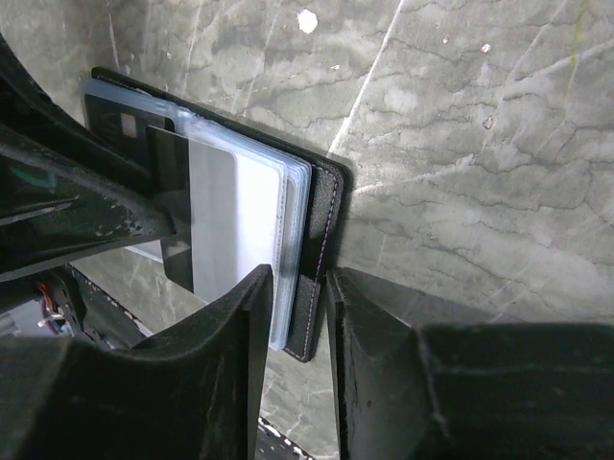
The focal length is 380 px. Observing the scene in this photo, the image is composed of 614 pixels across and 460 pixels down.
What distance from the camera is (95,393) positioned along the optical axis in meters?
0.037

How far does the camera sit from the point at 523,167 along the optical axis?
9.7 centimetres

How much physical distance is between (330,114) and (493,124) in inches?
2.01

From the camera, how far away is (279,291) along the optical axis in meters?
0.160

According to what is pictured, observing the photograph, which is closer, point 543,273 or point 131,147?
point 543,273

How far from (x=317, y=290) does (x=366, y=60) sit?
0.283 feet

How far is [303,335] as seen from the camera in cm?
17.0

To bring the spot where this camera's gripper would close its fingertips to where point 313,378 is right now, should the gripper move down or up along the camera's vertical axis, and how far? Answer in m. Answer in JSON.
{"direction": "down", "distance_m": 0.059}

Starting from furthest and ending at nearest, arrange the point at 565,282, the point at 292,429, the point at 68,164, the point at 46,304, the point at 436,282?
the point at 46,304 → the point at 292,429 → the point at 68,164 → the point at 436,282 → the point at 565,282

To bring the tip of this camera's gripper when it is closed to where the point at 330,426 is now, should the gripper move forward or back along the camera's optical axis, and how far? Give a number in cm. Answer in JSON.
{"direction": "forward", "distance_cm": 4.6}

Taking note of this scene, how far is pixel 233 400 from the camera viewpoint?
79mm

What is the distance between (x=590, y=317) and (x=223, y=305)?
0.328 feet

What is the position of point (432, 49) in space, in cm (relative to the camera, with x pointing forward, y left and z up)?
(10.0, -3.1, 4.7)

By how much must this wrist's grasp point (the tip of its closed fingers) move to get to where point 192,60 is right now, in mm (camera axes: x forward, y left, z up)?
(6, 47, 86)

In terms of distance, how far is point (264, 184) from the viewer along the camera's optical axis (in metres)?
0.140

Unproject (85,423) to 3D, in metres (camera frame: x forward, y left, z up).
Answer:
(0.035, 0.022, -0.019)

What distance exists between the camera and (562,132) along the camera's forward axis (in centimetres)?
9.0

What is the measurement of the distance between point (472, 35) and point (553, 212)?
4.9 centimetres

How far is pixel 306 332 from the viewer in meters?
0.167

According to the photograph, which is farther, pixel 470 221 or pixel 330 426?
pixel 330 426

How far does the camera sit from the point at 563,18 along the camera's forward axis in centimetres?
8.2

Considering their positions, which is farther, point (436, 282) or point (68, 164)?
point (68, 164)

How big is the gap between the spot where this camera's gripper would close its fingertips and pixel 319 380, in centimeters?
6.9

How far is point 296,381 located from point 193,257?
85 millimetres

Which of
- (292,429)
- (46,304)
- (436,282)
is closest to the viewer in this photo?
(436,282)

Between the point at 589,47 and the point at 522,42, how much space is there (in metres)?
0.013

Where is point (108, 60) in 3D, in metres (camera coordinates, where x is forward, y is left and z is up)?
(0.191, 0.105, 0.085)
